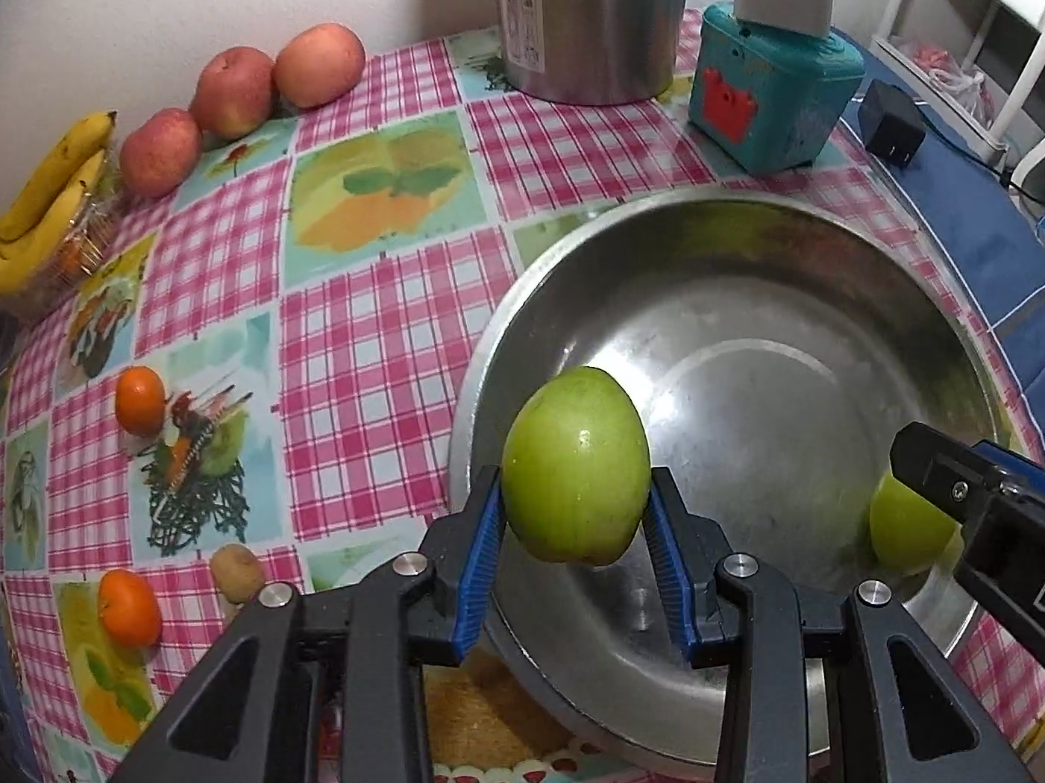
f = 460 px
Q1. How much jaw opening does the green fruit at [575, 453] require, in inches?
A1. around 1.3 inches

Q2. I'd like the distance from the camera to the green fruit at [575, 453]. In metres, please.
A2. around 0.096 metres

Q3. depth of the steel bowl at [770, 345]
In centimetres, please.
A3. around 19.3 centimetres

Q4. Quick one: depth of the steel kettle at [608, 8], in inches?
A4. around 8.3 inches

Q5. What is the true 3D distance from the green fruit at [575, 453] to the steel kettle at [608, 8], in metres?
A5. around 0.252 metres

